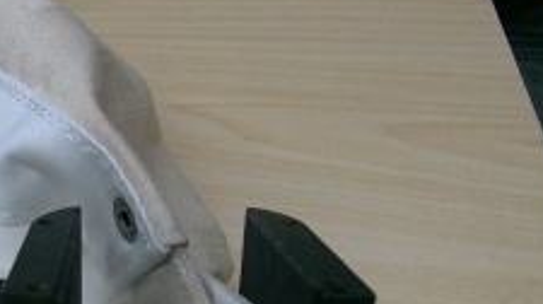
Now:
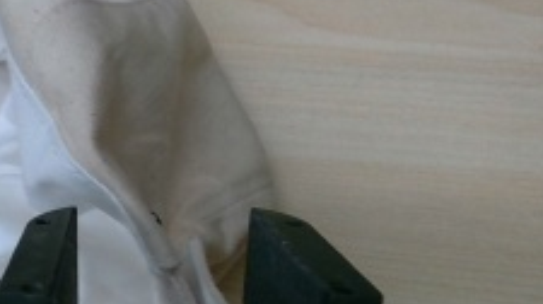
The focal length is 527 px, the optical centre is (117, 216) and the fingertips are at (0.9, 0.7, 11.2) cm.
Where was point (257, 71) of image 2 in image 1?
[200, 170]
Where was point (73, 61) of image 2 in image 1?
[66, 41]
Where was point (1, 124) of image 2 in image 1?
out of view
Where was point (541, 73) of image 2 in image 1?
[449, 192]
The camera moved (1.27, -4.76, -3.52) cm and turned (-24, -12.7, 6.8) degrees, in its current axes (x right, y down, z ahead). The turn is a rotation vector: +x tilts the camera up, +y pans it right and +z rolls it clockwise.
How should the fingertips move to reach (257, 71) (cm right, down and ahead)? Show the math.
Same point in image 1: (200, 170)
Lens distortion: small
Corrected for the turn = (200, 170) rotated by (24, 12.7, -6.8) degrees = (328, -109)
Disparity in y = -109 − 71 = -180 px
Pixels from centre = -109 − 216 = -325 px
Depth = (focal length × move down − pixels from centre × move ahead) ÷ disparity = (527 × (-4.76) − (-325) × (-3.52)) ÷ (-180) = (-2508.52 − 1144) ÷ (-180) = -3652.52 ÷ (-180) = 20.3 cm
Right of the camera = (x − centre x) × depth ÷ focal length = (257 − 117) × 20.3 ÷ 527 = 5.4 cm
Down from the camera = (y − centre y) × depth ÷ focal length = (71 − 216) × 20.3 ÷ 527 = -5.6 cm
Offset = (right, down, depth) − fingertips = (5.4, -5.6, 20.3) − (0.9, 0.7, 11.2) = (4.5, -6.3, 9.1) cm
Would the fingertips close on that exact spot? no
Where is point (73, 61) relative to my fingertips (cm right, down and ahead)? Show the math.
Same point in image 1: (66, 41)
Lens distortion: small
Corrected for the turn = (66, 41) rotated by (24, 12.7, -6.8) degrees = (145, -261)
Disparity in y = -261 − 61 = -322 px
Pixels from centre = -261 − 216 = -477 px
Depth = (focal length × move down − pixels from centre × move ahead) ÷ disparity = (527 × (-4.76) − (-477) × (-3.52)) ÷ (-322) = (-2508.52 − 1679.04) ÷ (-322) = -4187.56 ÷ (-322) = 13.0 cm
Right of the camera = (x − centre x) × depth ÷ focal length = (73 − 117) × 13.0 ÷ 527 = -1.1 cm
Down from the camera = (y − centre y) × depth ÷ focal length = (61 − 216) × 13.0 ÷ 527 = -3.8 cm
Offset = (right, down, depth) − fingertips = (-1.1, -3.8, 13.0) − (0.9, 0.7, 11.2) = (-2.0, -4.5, 1.8) cm
Would the fingertips close on that exact spot? no
